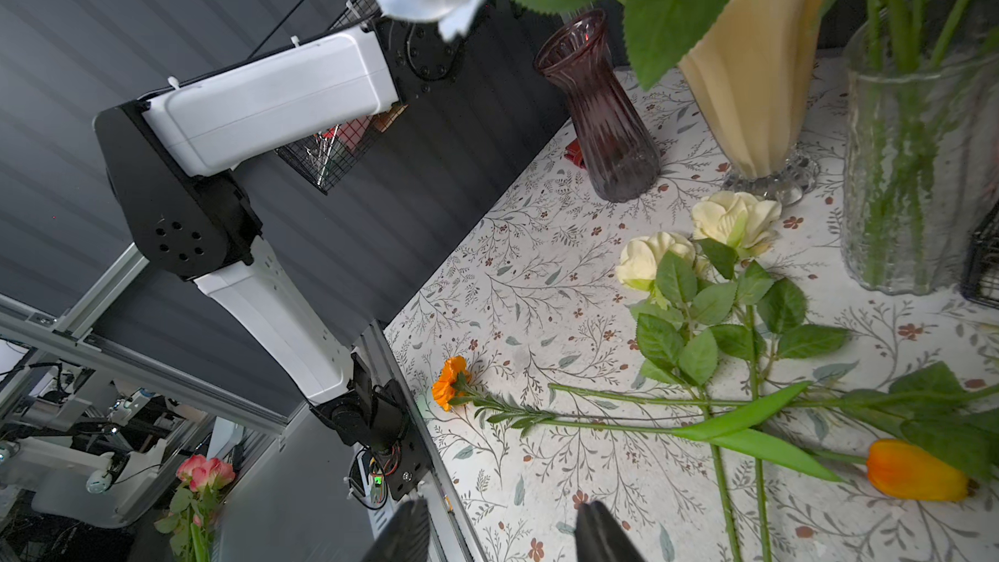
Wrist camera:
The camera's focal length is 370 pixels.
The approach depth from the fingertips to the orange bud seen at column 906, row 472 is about 107 mm.
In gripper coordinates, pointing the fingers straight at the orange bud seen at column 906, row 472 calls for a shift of 254 mm to the right and 105 mm down.
